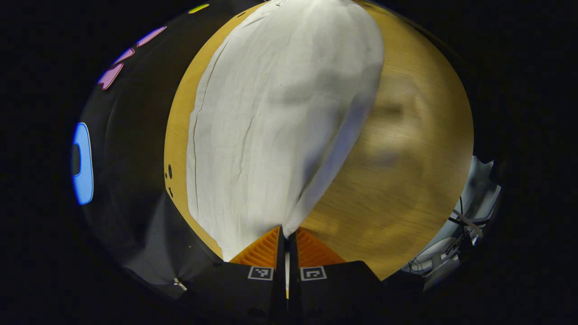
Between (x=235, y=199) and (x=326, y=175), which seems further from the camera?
(x=235, y=199)

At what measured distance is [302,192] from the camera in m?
0.132

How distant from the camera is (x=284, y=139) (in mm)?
143

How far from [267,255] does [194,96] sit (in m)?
0.393

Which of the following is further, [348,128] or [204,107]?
[204,107]

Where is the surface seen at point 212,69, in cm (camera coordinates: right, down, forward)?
(-17.3, -24.7, 22.4)

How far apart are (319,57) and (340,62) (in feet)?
0.085

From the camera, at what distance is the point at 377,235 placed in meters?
0.094

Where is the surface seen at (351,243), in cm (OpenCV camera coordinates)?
(5.9, 8.3, 10.6)

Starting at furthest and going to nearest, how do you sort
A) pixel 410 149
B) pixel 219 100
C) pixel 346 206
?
pixel 219 100 > pixel 346 206 > pixel 410 149

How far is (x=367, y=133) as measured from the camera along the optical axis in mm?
97

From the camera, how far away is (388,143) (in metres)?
0.089

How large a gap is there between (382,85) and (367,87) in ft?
0.048

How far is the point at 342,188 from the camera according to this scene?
11.2 cm

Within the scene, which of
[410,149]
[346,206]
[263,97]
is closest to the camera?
[410,149]

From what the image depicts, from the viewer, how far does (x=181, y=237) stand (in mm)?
448

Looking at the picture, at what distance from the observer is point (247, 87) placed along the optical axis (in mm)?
168

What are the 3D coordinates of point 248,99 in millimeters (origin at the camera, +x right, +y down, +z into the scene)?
(-53, -99, 167)

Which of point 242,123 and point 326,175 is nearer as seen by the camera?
point 326,175

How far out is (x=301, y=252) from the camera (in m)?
0.088

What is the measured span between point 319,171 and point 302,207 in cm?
4.3

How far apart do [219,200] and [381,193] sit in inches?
8.86

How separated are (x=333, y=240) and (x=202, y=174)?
246 millimetres
